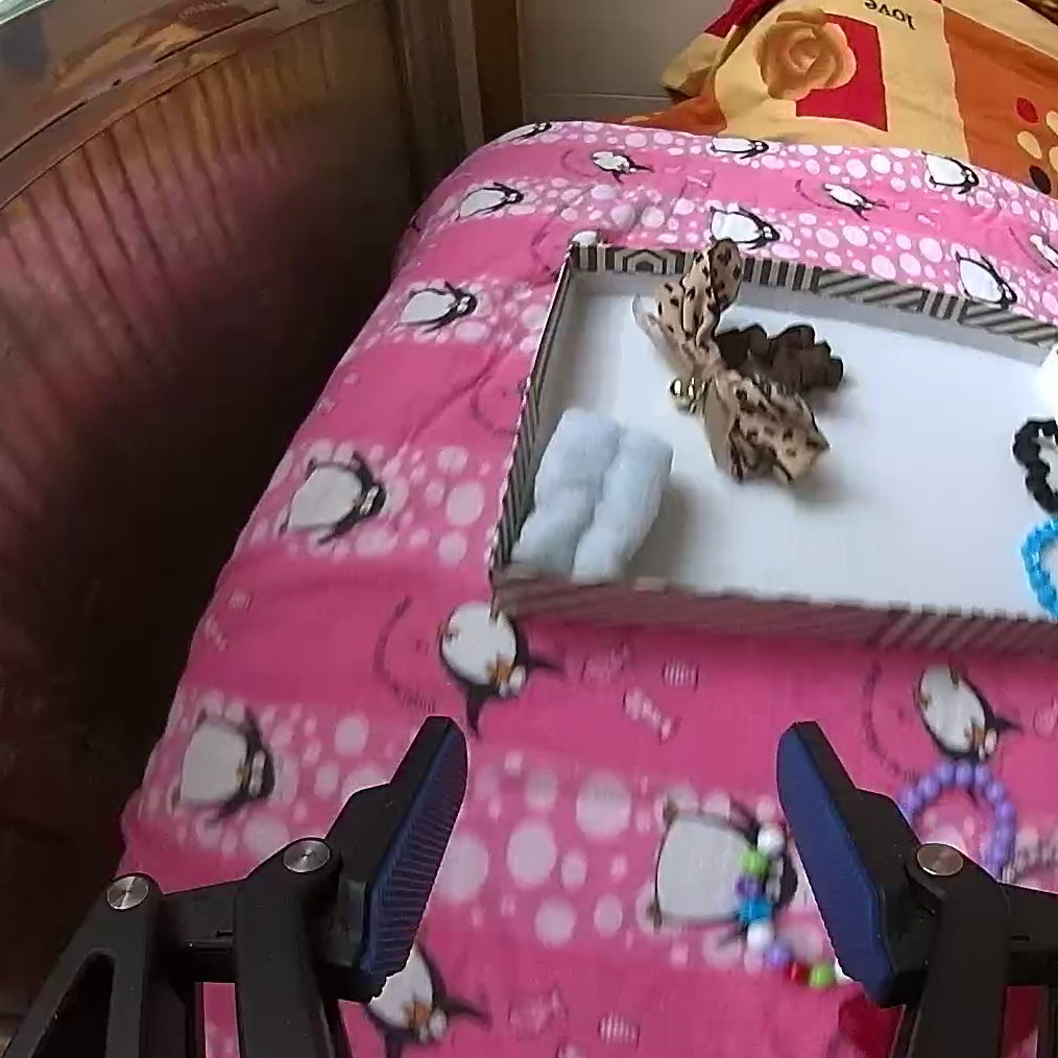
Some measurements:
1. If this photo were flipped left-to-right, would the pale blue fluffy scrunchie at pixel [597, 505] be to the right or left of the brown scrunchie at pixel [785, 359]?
right
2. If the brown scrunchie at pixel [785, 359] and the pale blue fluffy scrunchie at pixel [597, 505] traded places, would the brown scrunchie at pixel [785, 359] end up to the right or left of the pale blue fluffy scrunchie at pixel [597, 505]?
left
